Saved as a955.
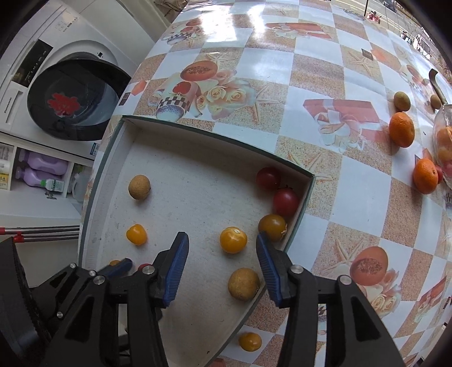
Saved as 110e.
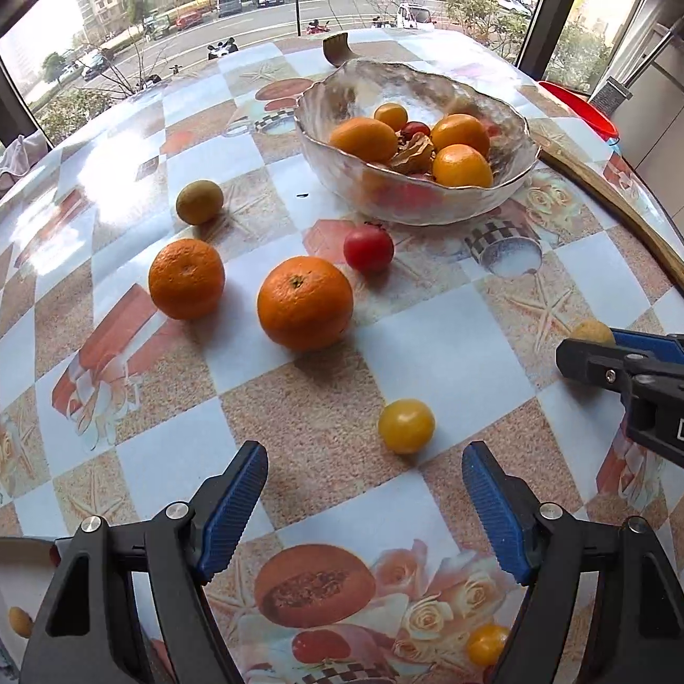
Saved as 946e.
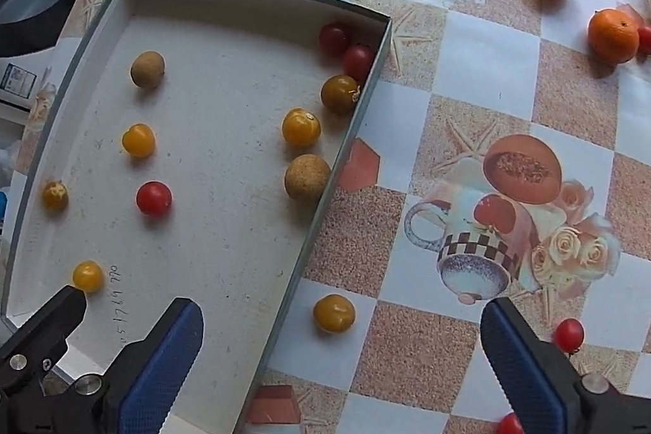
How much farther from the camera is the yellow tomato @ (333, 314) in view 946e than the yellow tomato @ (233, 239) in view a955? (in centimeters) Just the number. 7.3
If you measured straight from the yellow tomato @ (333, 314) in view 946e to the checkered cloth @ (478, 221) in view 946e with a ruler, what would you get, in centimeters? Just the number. 9.9
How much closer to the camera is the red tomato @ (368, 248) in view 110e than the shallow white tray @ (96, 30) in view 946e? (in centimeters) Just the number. 9.3
